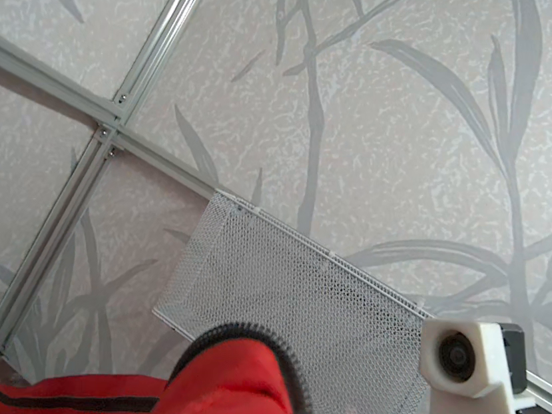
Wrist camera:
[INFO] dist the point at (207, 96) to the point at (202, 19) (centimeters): 13.5
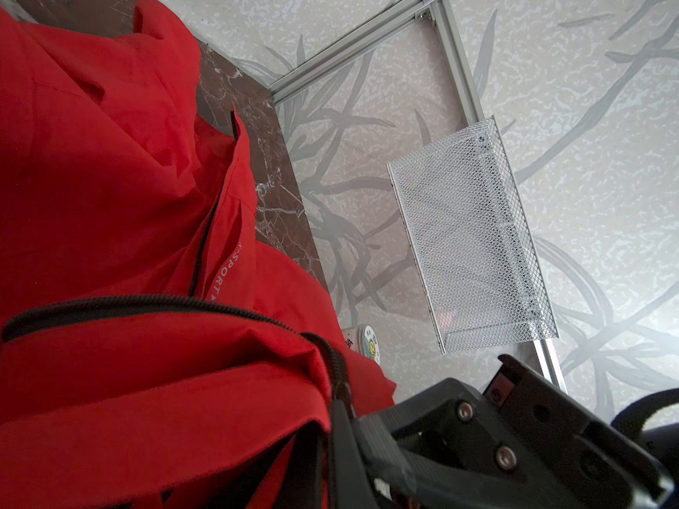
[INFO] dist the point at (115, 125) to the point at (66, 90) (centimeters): 2.6
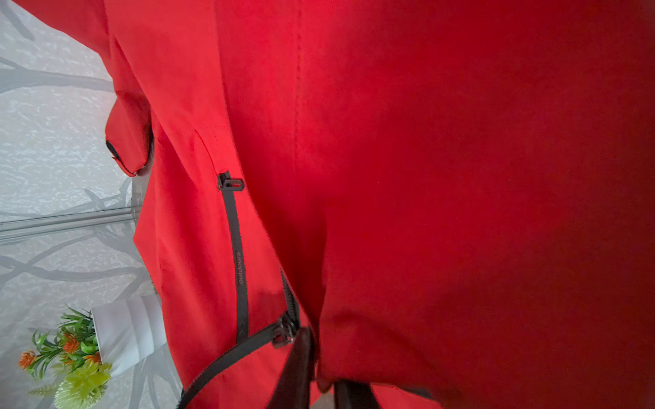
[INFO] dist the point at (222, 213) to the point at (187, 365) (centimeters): 14.6
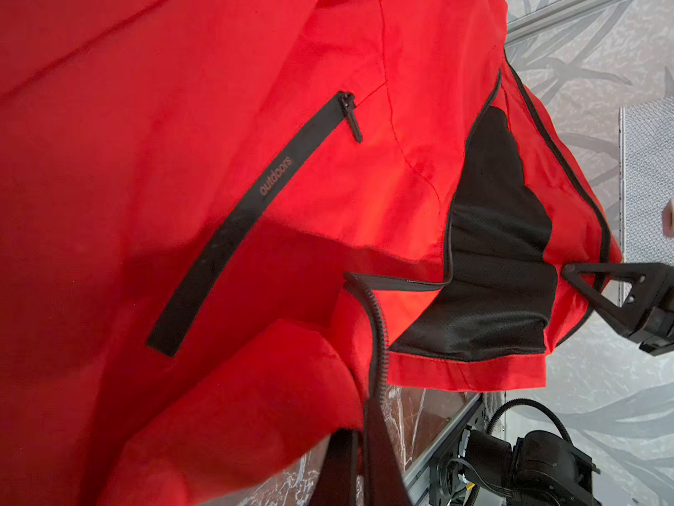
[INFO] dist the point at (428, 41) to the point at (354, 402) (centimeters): 24.0
